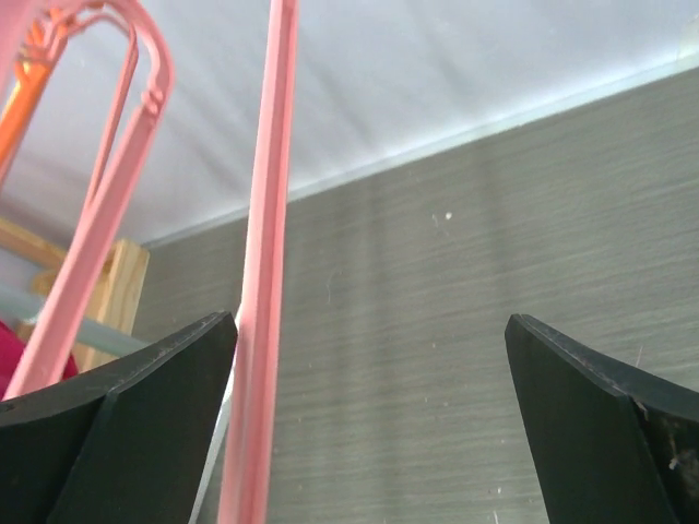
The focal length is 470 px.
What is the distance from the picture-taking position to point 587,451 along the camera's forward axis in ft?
0.298

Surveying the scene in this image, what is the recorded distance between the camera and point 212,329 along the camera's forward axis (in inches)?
5.23

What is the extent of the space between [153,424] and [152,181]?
70.9 cm

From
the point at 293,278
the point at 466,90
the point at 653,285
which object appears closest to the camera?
the point at 653,285

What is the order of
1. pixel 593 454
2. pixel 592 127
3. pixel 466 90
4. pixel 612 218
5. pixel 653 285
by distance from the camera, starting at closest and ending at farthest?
pixel 593 454 < pixel 653 285 < pixel 612 218 < pixel 592 127 < pixel 466 90

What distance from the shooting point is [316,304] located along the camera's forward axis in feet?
1.974

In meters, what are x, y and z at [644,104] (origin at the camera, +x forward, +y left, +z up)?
(0.507, -0.331, 0.177)

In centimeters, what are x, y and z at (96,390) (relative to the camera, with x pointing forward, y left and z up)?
(8.6, 4.5, -2.3)

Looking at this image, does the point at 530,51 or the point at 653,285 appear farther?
the point at 530,51

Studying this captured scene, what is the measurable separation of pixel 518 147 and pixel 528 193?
0.235 ft

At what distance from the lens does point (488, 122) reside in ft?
1.987

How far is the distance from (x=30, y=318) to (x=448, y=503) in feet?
1.351

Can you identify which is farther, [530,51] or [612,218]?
[530,51]

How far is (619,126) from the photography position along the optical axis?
0.510 m

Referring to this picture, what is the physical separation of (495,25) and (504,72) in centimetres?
6.3

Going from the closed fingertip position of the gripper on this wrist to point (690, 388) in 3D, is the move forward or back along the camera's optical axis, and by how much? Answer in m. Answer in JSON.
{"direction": "forward", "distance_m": 0.216}

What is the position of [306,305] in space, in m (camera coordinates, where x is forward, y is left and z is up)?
(0.608, 0.054, -0.055)

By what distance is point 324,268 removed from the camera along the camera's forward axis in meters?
0.623

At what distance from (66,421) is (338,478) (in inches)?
17.79

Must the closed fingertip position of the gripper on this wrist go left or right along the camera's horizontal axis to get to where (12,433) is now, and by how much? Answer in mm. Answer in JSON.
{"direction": "left", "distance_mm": 49}

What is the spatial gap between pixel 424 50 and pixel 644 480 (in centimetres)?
54.5

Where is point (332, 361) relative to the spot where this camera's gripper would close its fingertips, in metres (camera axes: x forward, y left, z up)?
(0.399, 0.024, -0.096)

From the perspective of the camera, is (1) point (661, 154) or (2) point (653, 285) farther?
(1) point (661, 154)

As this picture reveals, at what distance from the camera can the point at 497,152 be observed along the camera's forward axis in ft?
1.891

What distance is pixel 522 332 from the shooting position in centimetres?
13.1

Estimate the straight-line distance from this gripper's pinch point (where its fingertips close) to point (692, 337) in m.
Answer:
0.371

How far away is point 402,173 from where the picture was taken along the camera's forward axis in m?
0.638
